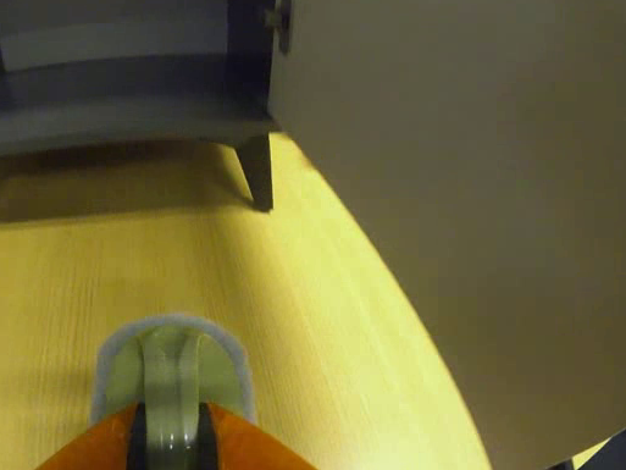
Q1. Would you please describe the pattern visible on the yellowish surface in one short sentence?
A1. It has a fine, streaky grain pattern.

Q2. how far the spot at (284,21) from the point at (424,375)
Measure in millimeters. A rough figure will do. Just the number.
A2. 347

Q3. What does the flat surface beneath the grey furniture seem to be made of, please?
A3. Wood or wood-effect laminate

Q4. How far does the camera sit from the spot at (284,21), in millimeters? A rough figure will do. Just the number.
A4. 279

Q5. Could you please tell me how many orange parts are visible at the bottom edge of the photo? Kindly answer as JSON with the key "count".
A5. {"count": 2}

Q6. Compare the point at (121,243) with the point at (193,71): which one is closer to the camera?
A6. point at (121,243)

